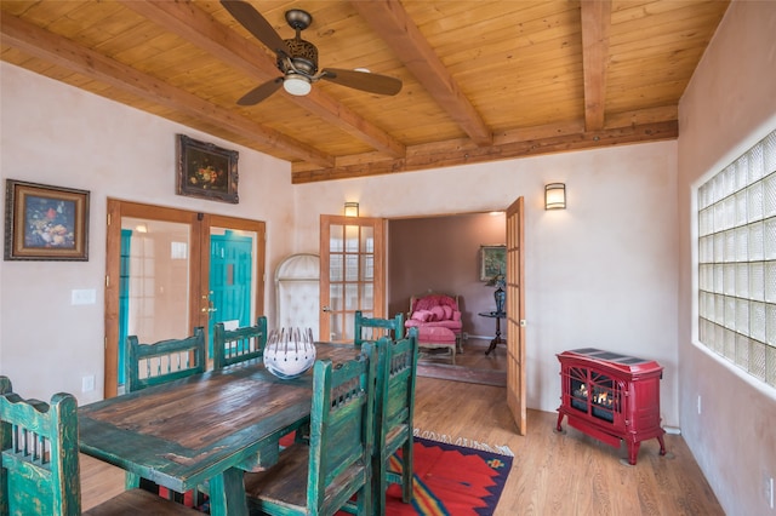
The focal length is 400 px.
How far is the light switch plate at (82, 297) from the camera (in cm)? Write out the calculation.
Edge pixels: (70, 297), (96, 296)
Real span ≈ 21.1 cm
Span in the image = √((96 − 70)² + (297 − 296)²) = 26 px
Depth = focal length × real span ÷ span in the image = 400 × 21.1 ÷ 26 = 324.6 cm
